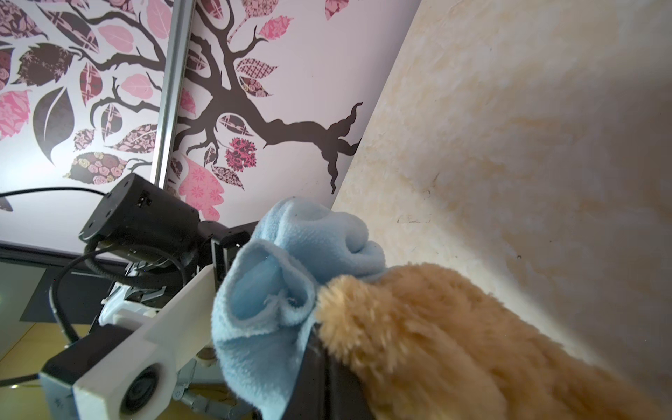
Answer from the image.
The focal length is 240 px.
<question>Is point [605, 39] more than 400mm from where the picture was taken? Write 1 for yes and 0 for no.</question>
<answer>0</answer>
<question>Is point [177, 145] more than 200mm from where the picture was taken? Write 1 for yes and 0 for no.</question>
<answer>1</answer>
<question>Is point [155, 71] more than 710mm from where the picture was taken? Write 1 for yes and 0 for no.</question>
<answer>0</answer>
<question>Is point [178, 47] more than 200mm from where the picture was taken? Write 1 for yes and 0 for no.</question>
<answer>1</answer>
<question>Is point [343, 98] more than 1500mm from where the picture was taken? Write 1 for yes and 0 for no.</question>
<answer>0</answer>
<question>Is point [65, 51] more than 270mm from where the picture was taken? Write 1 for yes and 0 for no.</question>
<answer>1</answer>
